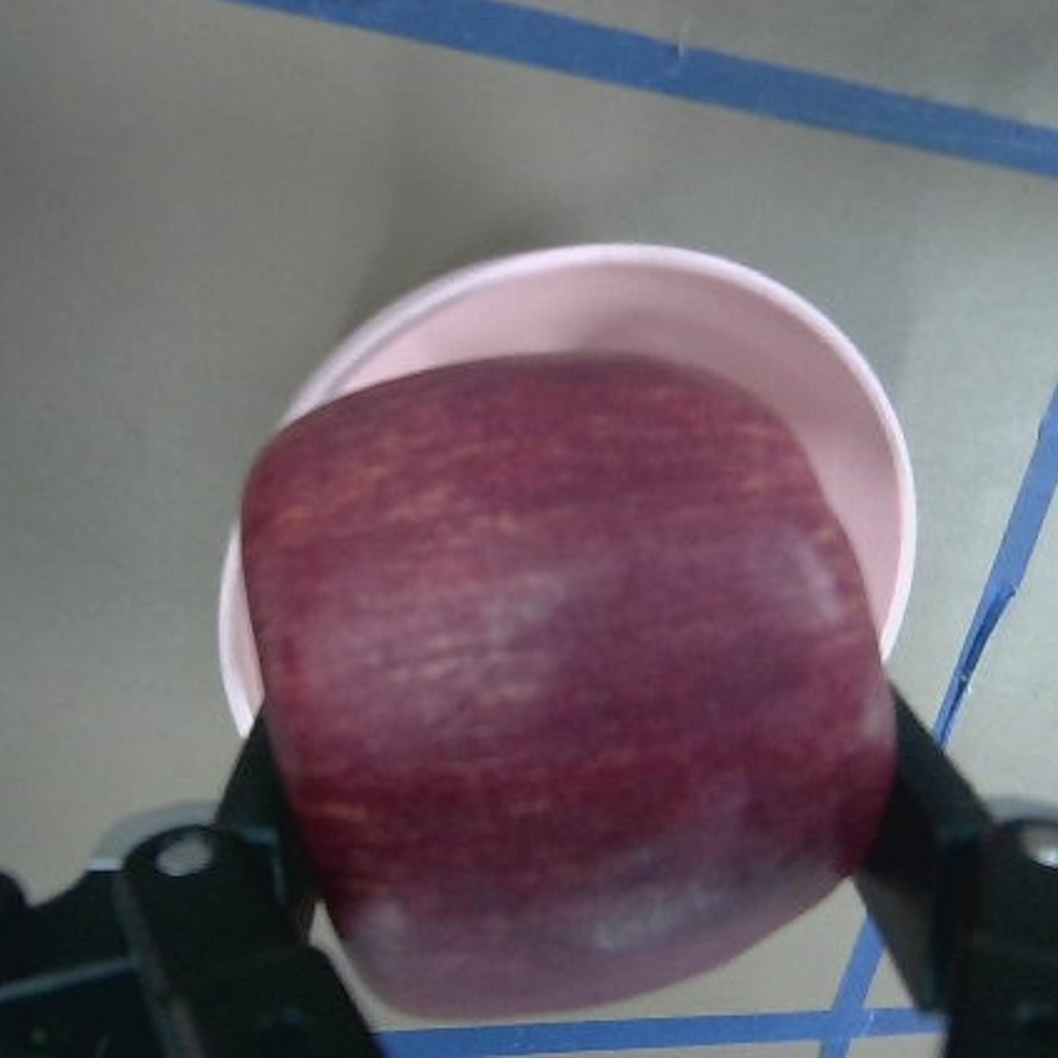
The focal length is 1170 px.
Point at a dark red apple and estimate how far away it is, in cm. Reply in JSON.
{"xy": [582, 719], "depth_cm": 11.8}
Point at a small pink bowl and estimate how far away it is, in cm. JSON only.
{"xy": [704, 310], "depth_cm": 21.9}
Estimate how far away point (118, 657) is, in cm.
23.3
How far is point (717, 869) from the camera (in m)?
0.123
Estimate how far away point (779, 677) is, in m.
0.122
